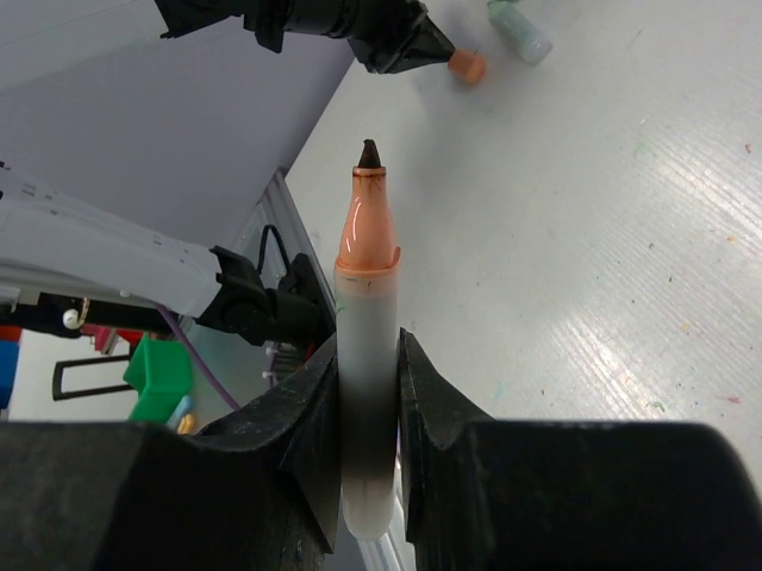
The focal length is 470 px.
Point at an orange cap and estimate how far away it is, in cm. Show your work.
Pixel: (467, 64)
Edge pixels: (461, 79), (473, 54)
Span in the image = sqrt((473 - 461)**2 + (79 - 54)**2) = 28 px
Real span ~ 2.6 cm
Depth = focal length * real span / span in the image = 470 * 2.6 / 28 = 43.6 cm
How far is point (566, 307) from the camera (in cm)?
34.6
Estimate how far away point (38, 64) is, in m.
0.304
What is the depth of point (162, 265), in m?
0.432
